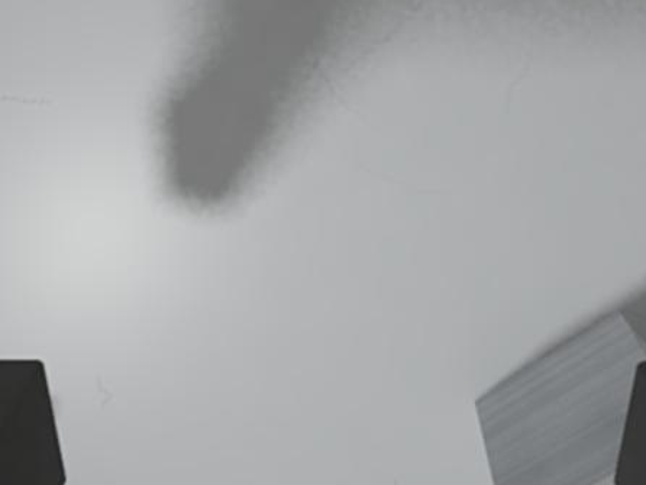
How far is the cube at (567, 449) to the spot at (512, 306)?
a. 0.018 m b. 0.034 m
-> b. 0.034 m
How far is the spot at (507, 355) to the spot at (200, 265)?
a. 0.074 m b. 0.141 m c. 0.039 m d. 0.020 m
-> a. 0.074 m
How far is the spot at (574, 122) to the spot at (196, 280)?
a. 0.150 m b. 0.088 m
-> b. 0.088 m
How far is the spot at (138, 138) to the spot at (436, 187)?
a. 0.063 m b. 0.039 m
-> a. 0.063 m
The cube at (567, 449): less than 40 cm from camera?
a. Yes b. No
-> a. Yes
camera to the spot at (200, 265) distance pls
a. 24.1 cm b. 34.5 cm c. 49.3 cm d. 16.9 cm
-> d. 16.9 cm
